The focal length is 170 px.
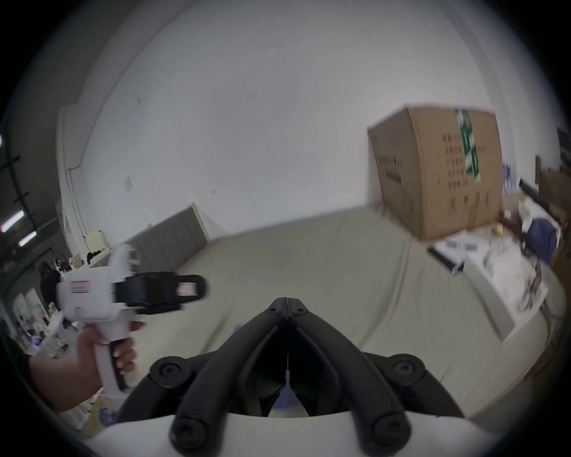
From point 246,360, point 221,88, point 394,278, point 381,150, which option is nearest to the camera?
point 246,360

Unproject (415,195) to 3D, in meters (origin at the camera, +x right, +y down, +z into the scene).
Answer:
(0.506, -0.128, 0.525)

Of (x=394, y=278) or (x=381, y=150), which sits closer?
(x=394, y=278)

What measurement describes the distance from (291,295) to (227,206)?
1051 millimetres

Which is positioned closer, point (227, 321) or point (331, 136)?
point (227, 321)

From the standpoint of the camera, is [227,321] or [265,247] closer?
[227,321]

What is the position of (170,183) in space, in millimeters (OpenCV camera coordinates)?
(-1144, -453, 1401)

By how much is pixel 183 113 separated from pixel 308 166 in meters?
1.206

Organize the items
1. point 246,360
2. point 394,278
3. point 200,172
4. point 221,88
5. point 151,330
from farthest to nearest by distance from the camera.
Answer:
point 200,172 > point 221,88 > point 151,330 > point 394,278 > point 246,360

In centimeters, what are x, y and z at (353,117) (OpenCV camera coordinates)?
(44.2, -71.9, 89.0)

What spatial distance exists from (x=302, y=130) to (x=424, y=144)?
0.797 meters

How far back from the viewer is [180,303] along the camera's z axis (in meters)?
0.171

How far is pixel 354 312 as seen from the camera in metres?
0.392

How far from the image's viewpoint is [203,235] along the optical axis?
144.0cm

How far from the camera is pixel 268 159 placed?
113.0cm

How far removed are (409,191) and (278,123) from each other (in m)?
0.911

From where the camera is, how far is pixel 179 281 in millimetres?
180

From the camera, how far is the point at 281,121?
1003 millimetres

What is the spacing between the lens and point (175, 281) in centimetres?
17.7

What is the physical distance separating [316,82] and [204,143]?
97.4 centimetres

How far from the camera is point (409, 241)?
563 millimetres

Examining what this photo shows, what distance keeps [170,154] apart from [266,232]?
3.992ft

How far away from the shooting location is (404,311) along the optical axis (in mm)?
326
